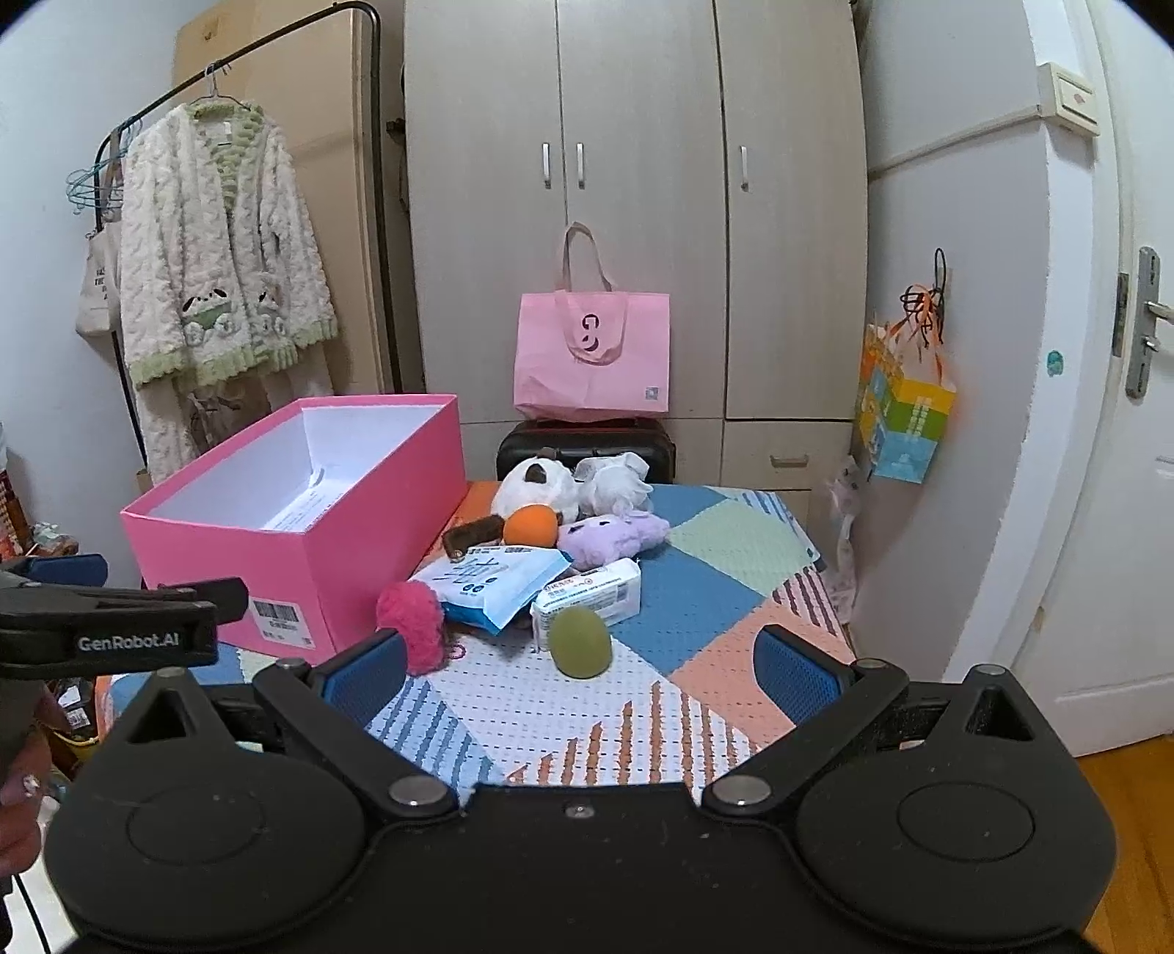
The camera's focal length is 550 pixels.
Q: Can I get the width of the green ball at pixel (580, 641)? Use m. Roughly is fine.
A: Approx. 0.04 meters.
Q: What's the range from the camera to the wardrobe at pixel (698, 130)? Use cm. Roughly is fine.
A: Approx. 96 centimeters.
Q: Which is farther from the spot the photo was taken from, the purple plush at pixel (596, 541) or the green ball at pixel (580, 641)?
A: The purple plush.
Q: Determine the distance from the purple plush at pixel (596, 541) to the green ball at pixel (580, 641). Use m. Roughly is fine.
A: Approx. 0.09 meters.
